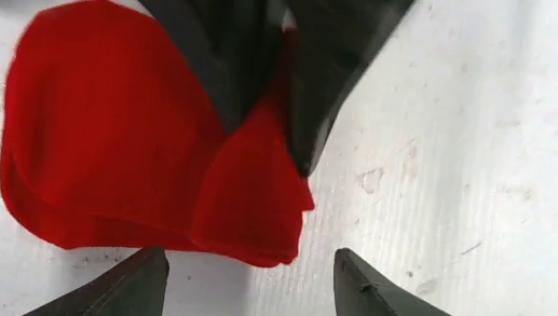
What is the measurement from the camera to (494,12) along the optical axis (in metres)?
0.234

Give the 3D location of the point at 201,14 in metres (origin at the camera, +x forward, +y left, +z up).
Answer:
(0.110, 0.018, 0.033)

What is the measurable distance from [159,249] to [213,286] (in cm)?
5.8

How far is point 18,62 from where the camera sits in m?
0.171

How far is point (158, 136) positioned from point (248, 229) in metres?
0.055

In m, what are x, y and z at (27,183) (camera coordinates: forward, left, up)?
(0.169, 0.093, -0.010)

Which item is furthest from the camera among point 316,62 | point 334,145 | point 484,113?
point 484,113

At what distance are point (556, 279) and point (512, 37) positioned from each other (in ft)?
0.412

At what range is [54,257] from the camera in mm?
176

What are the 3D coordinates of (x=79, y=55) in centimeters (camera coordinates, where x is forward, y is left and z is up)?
(17.8, 7.6, 3.9)

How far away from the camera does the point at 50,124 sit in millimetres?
173

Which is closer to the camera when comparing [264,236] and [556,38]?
[264,236]

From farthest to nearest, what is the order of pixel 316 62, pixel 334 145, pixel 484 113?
pixel 484 113 → pixel 334 145 → pixel 316 62

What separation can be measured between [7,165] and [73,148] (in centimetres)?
2.5

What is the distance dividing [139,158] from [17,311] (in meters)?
0.076

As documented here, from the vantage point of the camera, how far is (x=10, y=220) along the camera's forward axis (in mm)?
172

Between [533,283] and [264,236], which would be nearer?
[264,236]

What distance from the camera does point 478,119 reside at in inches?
9.06

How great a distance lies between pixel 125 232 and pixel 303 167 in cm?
7.5

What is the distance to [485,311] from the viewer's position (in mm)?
228

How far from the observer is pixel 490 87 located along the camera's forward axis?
23.3 cm

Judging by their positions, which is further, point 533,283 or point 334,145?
point 533,283

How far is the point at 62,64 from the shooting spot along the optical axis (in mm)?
176
